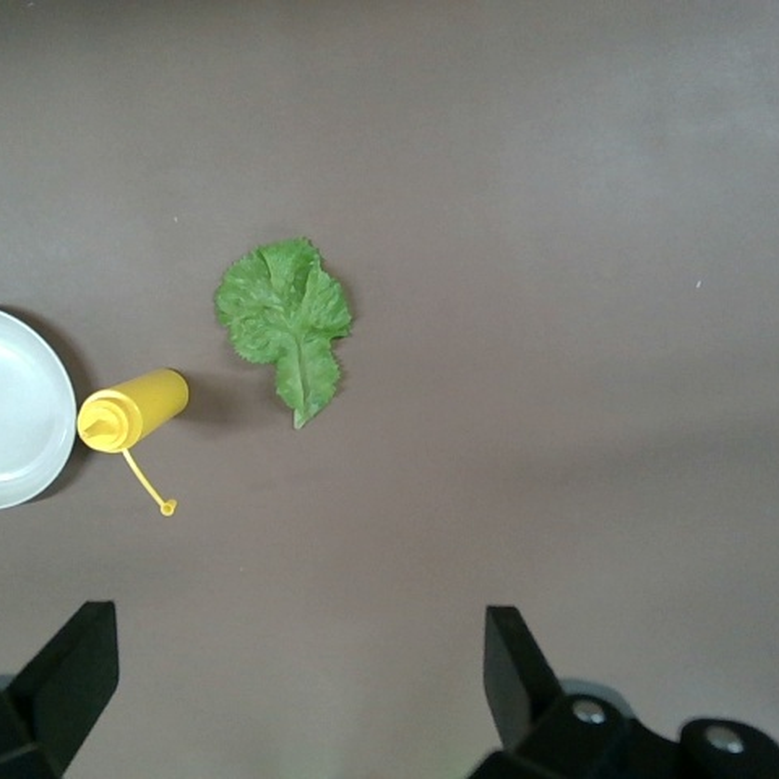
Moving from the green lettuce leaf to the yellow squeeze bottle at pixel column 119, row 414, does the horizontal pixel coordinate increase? No.
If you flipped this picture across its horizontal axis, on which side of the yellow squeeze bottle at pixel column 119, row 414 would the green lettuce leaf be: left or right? Right.
